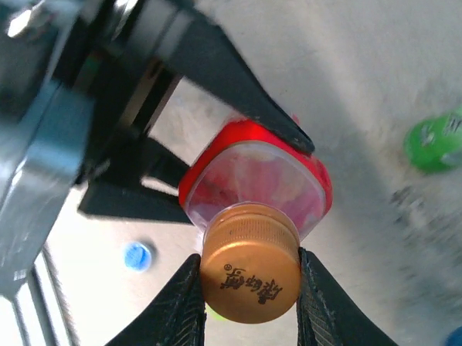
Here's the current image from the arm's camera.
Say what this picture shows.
It shows two dark grippers holding a pinkish, red-rimmed object with a rounded orange end, above a blurry grey surface with a few colourful things on it.
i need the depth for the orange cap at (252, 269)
0.081 m
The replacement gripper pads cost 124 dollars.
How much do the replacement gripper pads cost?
The replacement gripper pads cost 124 dollars.
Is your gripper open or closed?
Closed around the orange piece
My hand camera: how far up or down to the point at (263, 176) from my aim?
Up 0.014 m
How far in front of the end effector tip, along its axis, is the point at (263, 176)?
0.033 m
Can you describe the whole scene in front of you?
Your black ridged fingers are around a shiny orange, rounded piece with raised markings, attached to a pinkish, see-through part with a red rim. Another dark gripper reaches in from the upper left and holds the red-rimmed part. Behind them is a blurry greyish surface with green, blue and dark reddish things on it.
